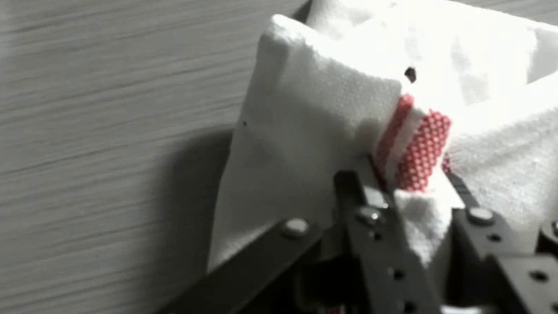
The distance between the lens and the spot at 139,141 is 20.6 cm.
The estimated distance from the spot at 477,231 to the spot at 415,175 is 2.5 cm.
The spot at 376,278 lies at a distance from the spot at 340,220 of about 3.3 cm.
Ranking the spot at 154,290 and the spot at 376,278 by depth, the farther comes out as the spot at 154,290.
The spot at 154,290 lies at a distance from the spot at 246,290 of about 12.5 cm.
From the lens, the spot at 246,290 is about 9.9 cm away.
